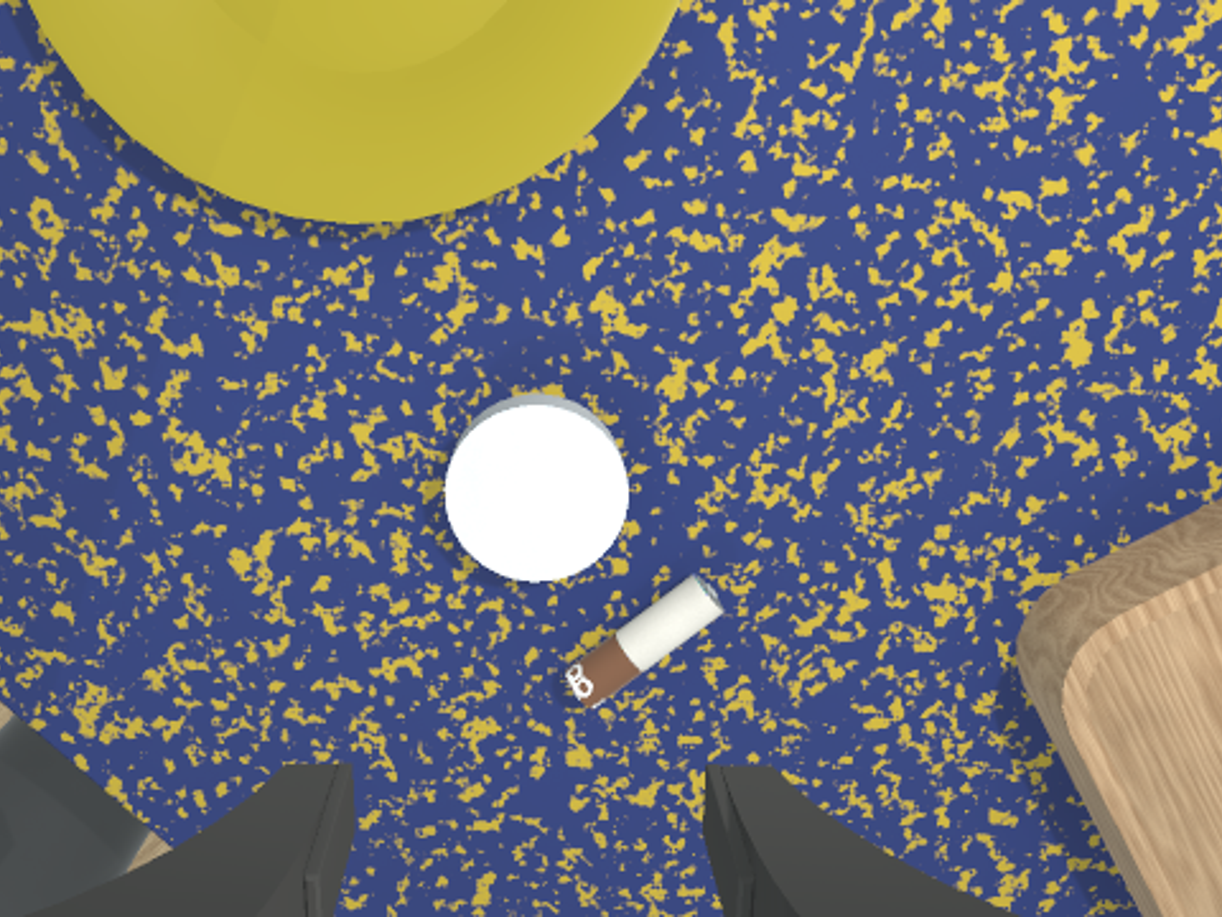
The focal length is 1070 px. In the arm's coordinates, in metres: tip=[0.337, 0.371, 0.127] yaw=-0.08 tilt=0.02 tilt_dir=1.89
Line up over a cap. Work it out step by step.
Cap: pixel (535, 487)
Going straight down, the gripper lands at: (533, 455)
Error right in the image ≈ 0.001 m
Error up in the image ≈ -0.009 m
Image right, in the arm's axes = (cos(yaw), sin(yaw)) = (cos(-0.08), sin(-0.08)) = (0.997, -0.080)
Image up, in the arm's axes = (-sin(yaw), cos(yaw)) = (0.080, 0.997)
Move = error right * image right + error up * image up = 0.001 * (0.997, -0.080) + (-0.009) * (0.080, 0.997) = (0.000, -0.009) m
Target = tip + move = (0.337, 0.371) + (0.000, -0.009) = (0.337, 0.362) m
Distance to move = sqrt(0.000^2 + (-0.009)^2) = 0.009 m
Lined up to begin with (within 0.02 m)? 0.009 < 0.02, so yes
